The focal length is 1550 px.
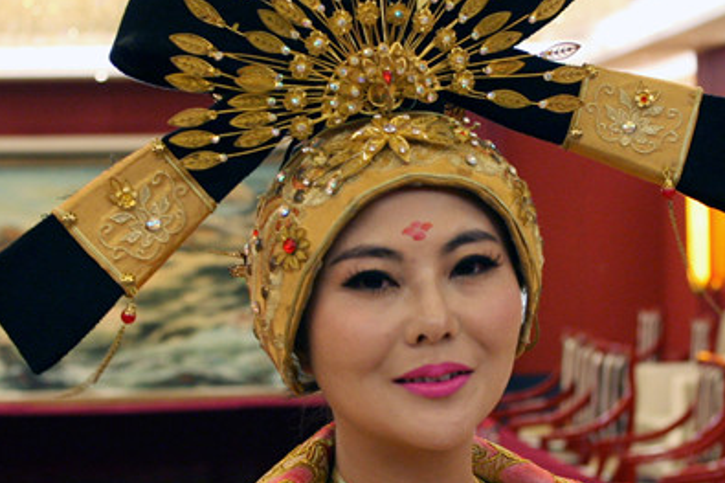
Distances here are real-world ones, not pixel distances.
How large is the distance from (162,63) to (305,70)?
121mm

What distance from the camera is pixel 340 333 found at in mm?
1273

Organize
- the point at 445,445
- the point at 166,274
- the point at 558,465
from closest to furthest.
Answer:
the point at 445,445 < the point at 558,465 < the point at 166,274

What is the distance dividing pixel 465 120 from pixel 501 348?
0.71 feet

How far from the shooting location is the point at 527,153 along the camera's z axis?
13155 millimetres

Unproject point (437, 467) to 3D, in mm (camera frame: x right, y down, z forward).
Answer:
(67, 200, 1364)

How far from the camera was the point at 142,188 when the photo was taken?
4.21 feet

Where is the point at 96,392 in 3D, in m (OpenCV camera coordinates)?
(-2.09, 1.19, 12.23)

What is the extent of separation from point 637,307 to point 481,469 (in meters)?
12.1

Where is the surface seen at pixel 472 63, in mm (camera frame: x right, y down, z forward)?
(97, -156, 1355)

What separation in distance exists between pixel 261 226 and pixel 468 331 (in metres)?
0.21

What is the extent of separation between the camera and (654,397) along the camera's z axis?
10380 mm

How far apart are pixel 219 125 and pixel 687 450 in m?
5.82

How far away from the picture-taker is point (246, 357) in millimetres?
12082

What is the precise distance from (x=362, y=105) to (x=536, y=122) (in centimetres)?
16

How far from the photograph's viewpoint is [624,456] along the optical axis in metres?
6.44

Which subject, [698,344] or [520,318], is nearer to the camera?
[520,318]

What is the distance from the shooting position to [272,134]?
4.31 feet

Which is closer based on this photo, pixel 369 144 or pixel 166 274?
pixel 369 144

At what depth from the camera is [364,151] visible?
1.28 metres

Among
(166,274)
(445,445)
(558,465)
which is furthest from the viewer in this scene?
(166,274)

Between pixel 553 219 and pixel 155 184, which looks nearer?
pixel 155 184

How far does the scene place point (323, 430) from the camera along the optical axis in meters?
1.44
